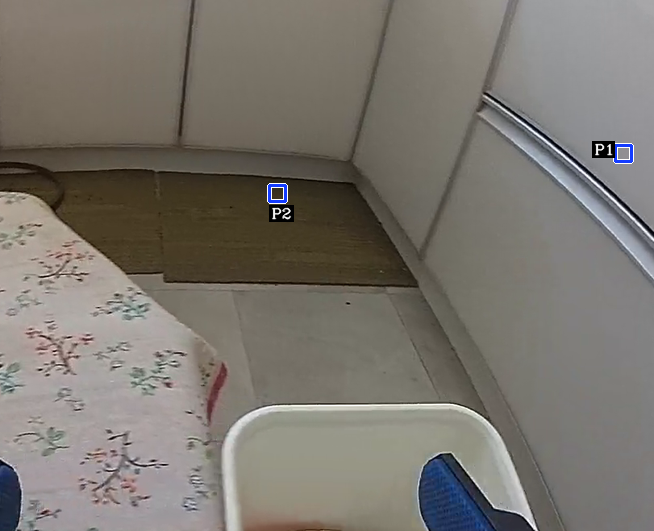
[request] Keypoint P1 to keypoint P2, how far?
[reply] 78.7 cm
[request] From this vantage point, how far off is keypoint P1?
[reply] 48.3 cm
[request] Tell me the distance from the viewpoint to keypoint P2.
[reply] 112.6 cm
